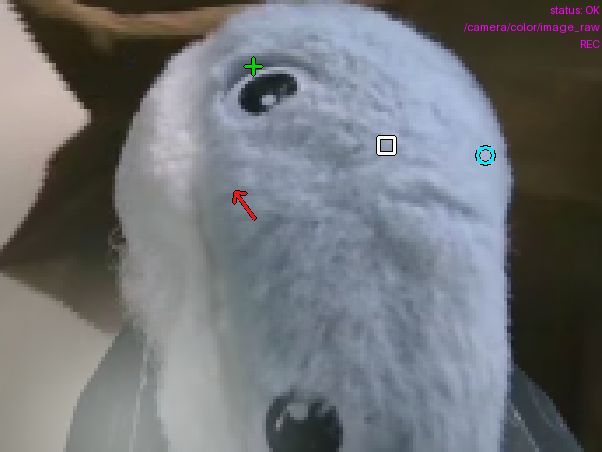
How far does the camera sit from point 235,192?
6.2 cm.

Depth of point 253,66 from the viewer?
7.0 cm.

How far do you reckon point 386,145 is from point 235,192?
1.5 cm.

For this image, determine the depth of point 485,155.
6.9 cm.

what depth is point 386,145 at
6.3 cm.

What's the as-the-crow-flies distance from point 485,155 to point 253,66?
2.6 cm.

